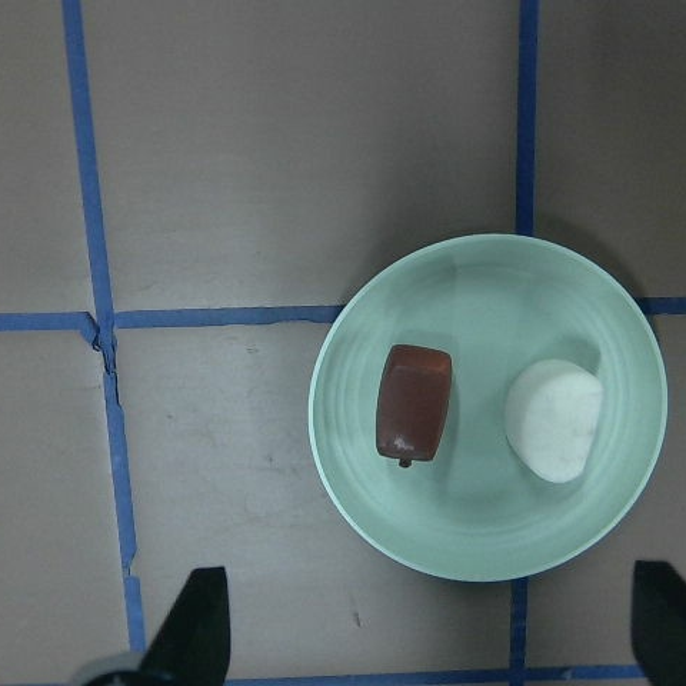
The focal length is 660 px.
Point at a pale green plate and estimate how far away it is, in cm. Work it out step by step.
Location: (505, 303)
Edge pixels: (309, 407), (666, 407)
Span in pixels = 666 - 309 = 357 px
Physical span ~ 19.7 cm
Distance from the camera = focal length * physical span / span in pixels = 660 * 19.7 / 357 = 36.4 cm
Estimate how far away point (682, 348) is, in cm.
38.8
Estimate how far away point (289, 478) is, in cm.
39.7
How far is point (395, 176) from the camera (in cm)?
36.3
